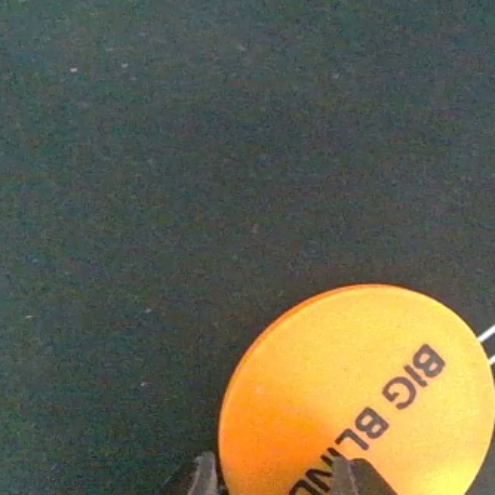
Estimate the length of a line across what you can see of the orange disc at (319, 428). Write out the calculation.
Real size ≈ 4.8 cm
Endpoints: (221, 461), (491, 372)
Size in the image = √((491 - 221)² + (461 - 372)²) = 284 px
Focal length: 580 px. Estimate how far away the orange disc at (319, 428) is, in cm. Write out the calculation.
Distance = focal length · real size / size in the image = 580 · 4.8 / 284 = 9.8 cm
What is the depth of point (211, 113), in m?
0.084
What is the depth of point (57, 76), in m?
0.078
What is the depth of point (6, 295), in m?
0.082
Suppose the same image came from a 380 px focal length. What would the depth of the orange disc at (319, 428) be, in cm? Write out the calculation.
Distance = focal length · real size / size in the image = 380 · 4.8 / 284 = 6.4 cm
